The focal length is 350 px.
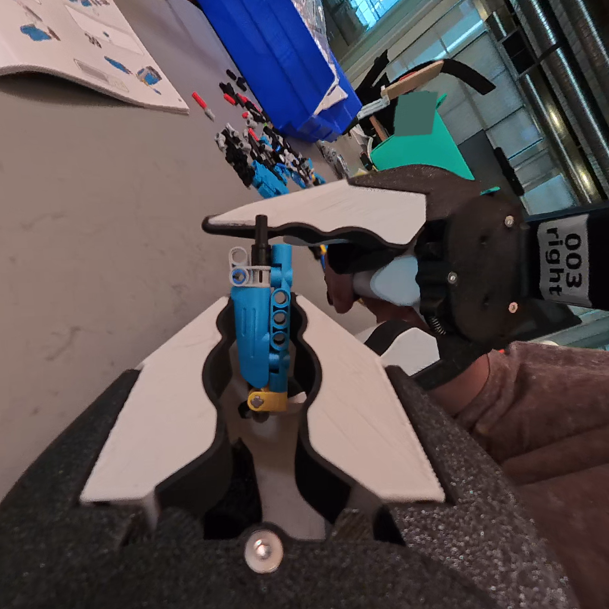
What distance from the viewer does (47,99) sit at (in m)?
0.18

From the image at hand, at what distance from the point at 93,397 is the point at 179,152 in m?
0.21

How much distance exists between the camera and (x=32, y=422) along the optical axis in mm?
106

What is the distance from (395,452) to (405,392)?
0.063 feet

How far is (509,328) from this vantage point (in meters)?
0.19

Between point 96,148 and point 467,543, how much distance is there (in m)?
0.24

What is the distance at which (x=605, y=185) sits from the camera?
5190 millimetres

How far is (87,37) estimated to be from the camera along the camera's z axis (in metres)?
0.23

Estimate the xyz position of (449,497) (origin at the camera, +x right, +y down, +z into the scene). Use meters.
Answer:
(0.026, 0.036, 0.064)

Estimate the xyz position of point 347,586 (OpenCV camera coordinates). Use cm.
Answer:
(0.6, 3.9, 4.6)

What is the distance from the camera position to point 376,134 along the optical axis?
2.65 m

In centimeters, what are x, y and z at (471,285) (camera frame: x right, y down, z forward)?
(8.0, -0.8, 18.1)

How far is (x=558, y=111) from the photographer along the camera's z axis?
5.53 metres

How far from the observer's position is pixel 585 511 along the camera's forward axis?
0.866ft

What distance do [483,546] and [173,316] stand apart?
0.16 m

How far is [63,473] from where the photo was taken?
0.06 meters

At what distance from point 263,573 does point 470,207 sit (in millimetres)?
176
